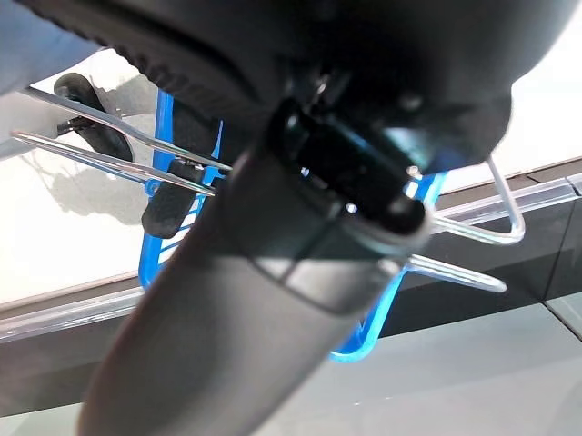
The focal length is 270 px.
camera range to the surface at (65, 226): 23.1 in
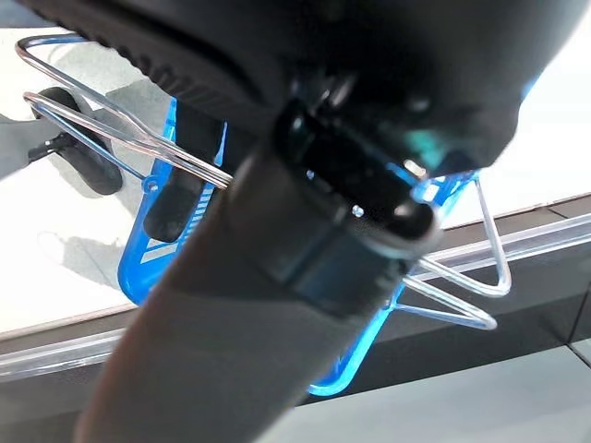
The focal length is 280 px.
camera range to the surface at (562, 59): 16.2 in
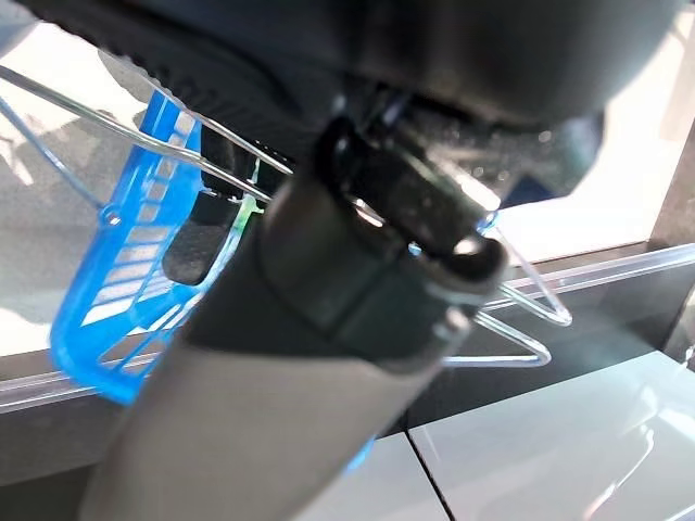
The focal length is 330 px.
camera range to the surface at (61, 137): 15.9 in
